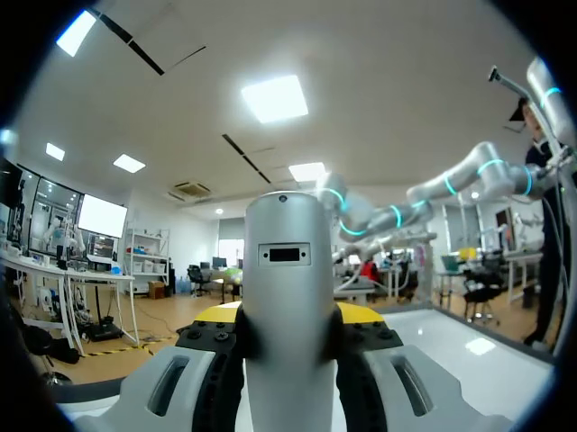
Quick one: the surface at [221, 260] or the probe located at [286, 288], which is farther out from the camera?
surface at [221, 260]
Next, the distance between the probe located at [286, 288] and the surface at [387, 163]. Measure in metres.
3.566
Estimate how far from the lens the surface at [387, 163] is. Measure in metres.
3.022
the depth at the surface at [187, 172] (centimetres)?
320.6
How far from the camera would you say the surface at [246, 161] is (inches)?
120.9
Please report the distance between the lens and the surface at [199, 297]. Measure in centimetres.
419.7
